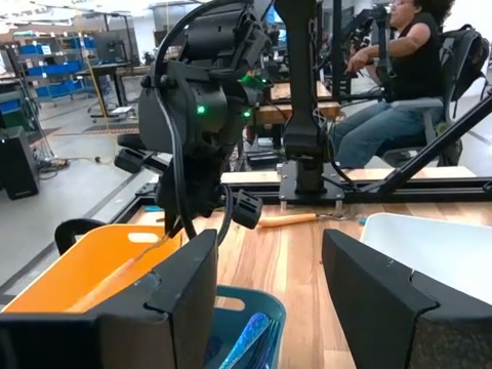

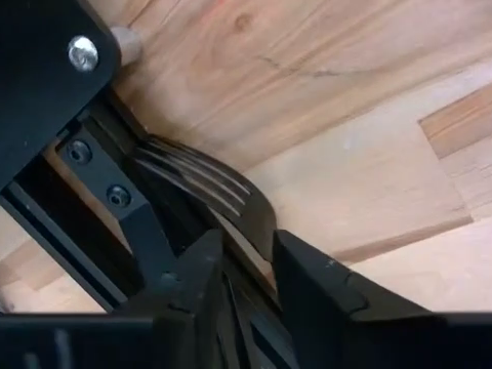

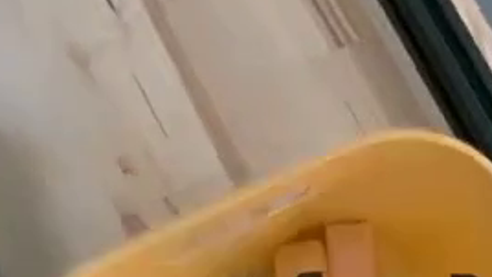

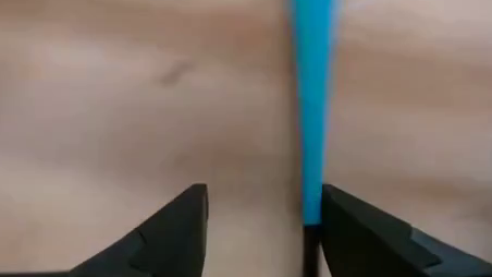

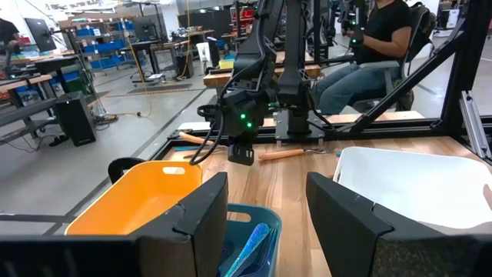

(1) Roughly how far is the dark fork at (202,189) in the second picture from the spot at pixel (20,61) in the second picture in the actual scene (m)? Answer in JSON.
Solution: {"result_m": 0.07}
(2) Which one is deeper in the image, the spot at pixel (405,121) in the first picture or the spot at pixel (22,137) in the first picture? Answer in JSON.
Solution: {"result": "spot at pixel (22,137) in the first picture"}
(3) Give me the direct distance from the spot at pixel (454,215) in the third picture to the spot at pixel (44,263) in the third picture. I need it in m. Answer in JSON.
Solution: {"result_m": 0.14}
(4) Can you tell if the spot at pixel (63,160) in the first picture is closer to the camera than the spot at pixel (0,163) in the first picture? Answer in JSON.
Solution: {"result": false}
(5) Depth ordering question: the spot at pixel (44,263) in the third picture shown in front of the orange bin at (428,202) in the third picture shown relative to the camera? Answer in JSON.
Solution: {"result": false}
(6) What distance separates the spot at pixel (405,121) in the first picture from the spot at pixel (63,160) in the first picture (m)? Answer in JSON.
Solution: {"result_m": 3.67}
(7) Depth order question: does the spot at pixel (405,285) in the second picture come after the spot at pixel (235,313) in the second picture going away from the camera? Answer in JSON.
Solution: {"result": true}
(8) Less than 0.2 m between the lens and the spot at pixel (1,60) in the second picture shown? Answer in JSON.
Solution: {"result": true}
